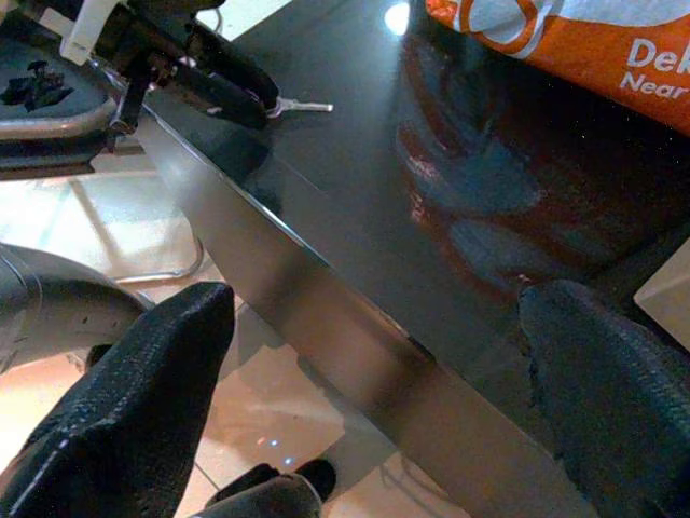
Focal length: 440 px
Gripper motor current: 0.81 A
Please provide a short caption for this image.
Gripper above a dark countertop's edge
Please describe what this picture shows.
Two dark gripper fingers extend over the edge of a dark, glossy countertop that holds an orange and white bag, with a black device with a metal tip near the edge and a tiled floor below.
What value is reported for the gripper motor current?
The gripper motor current is reported as 0.81 A.
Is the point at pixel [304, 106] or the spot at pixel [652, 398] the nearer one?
Closer: the spot at pixel [652, 398]
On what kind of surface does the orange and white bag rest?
A dark, glossy countertop
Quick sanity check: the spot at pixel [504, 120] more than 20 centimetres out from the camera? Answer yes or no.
yes
